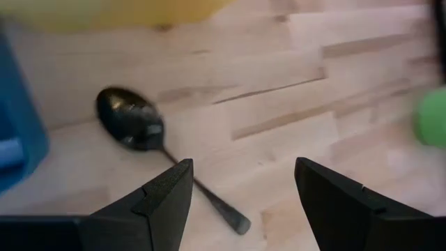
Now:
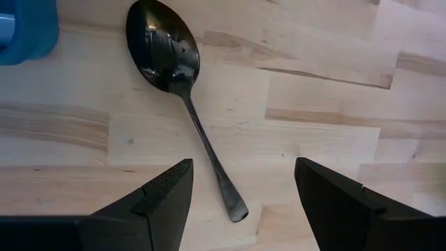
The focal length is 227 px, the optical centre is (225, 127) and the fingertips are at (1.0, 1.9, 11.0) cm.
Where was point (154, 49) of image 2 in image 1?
[124, 122]
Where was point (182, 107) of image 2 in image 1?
[163, 156]
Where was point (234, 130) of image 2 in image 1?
[212, 158]
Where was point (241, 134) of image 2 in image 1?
[219, 160]
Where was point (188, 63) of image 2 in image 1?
[154, 122]
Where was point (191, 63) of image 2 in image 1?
[156, 121]
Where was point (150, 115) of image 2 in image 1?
[139, 174]
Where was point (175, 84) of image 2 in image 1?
[151, 140]
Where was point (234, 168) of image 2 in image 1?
[223, 189]
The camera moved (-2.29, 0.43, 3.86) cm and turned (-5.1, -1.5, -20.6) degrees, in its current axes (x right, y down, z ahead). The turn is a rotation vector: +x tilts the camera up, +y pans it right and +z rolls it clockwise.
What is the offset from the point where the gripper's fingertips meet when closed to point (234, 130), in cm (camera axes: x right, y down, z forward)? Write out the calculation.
Match in image 1: (212, 158)
Lens distortion: small
Without the rotation = (212, 158) rotated by (5.1, 1.5, 20.6) degrees = (211, 133)
Parallax in x = 211 − 234 = -23 px
Pixels from centre = 211 − 225 = -14 px
Depth = (focal length × move right − pixels from centre × move ahead) / parallax = (227 × (-2.29) − (-14) × 3.86) / (-23) = (-519.83 − (-54.04)) / (-23) = -465.79 / (-23) = 20.3 cm
Right of the camera = (x − centre x) × depth / focal length = (234 − 225) × 20.3 / 227 = 0.8 cm
Down from the camera = (y − centre y) × depth / focal length = (130 − 127) × 20.3 / 227 = 0.3 cm
Offset = (right, down, depth) − fingertips = (0.8, 0.3, 20.3) − (1.0, 1.9, 11.0) = (-0.2, -1.6, 9.3) cm
Between the fingers? no
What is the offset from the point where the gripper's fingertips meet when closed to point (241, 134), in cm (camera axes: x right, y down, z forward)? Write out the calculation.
Match in image 1: (219, 160)
Lens distortion: small
Without the rotation = (219, 160) rotated by (5.1, 1.5, 20.6) degrees = (217, 137)
Parallax in x = 217 − 241 = -24 px
Pixels from centre = 217 − 225 = -8 px
Depth = (focal length × move right − pixels from centre × move ahead) / parallax = (227 × (-2.29) − (-8) × 3.86) / (-24) = (-519.83 − (-30.88)) / (-24) = -488.95 / (-24) = 20.4 cm
Right of the camera = (x − centre x) × depth / focal length = (241 − 225) × 20.4 / 227 = 1.4 cm
Down from the camera = (y − centre y) × depth / focal length = (134 − 127) × 20.4 / 227 = 0.6 cm
Offset = (right, down, depth) − fingertips = (1.4, 0.6, 20.4) − (1.0, 1.9, 11.0) = (0.4, -1.3, 9.4) cm
Between the fingers? no
